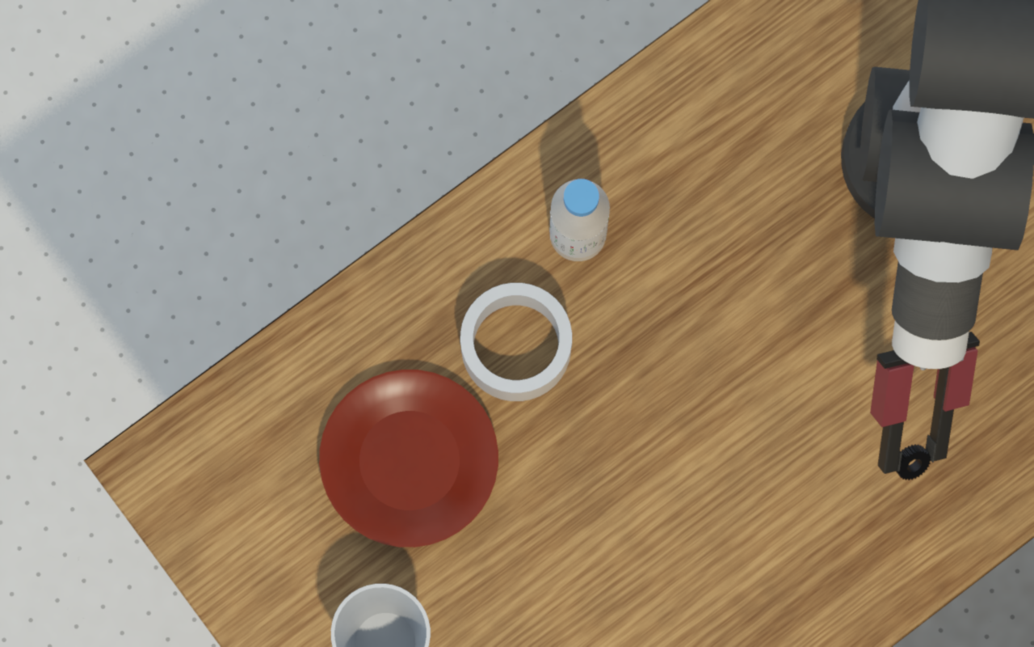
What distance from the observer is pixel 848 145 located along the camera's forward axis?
2.825m

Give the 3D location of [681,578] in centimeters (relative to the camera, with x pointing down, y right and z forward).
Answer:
(22.4, 14.4, 279.0)

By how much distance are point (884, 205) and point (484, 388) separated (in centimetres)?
52.0

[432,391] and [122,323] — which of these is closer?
[432,391]

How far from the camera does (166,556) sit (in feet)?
9.166

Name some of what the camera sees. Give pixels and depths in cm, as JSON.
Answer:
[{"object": "plate", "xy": [409, 458], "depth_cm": 280.6}, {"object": "gear", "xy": [918, 466], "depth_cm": 262.5}]

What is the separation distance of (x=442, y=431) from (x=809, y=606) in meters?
0.358

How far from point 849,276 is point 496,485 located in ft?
1.204

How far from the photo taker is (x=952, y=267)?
8.053ft

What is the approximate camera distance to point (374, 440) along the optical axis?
2808 mm

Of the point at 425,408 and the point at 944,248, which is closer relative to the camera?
the point at 944,248

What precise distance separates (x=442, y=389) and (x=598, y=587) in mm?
222

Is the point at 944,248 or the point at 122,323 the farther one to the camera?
the point at 122,323

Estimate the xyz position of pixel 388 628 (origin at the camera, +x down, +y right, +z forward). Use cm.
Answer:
(26.7, -11.2, 277.8)

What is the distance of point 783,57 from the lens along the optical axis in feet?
9.435

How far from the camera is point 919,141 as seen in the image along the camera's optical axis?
240.9cm

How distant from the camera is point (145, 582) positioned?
11.768ft

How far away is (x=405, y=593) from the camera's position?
2685mm
